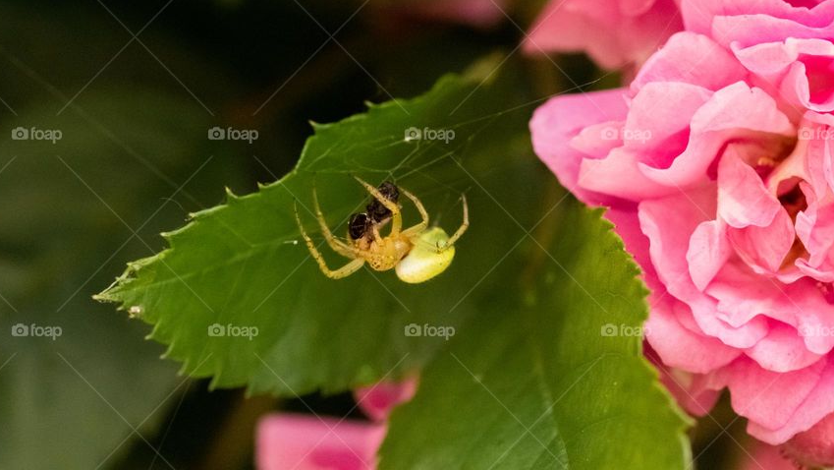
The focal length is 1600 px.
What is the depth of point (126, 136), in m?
0.14
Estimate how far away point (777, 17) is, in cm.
11.7
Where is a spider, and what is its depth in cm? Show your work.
Position in the image: (391, 248)
Edges: (301, 230), (452, 244)
Size in the image = sqrt((452 - 301)**2 + (244 - 230)**2) = 152 px
Actual size ~ 1.2 cm
Depth = focal length * actual size / size in the image = 1600 * 1.2 / 152 = 12.6 cm
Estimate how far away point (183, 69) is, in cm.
14.8
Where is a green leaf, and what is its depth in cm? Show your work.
Position in the image: (361, 305)
Edges: (168, 356), (526, 140)
Size in the image = sqrt((526 - 168)**2 + (356 - 140)**2) = 418 px
Actual size ~ 3.3 cm
Depth = focal length * actual size / size in the image = 1600 * 3.3 / 418 = 12.6 cm
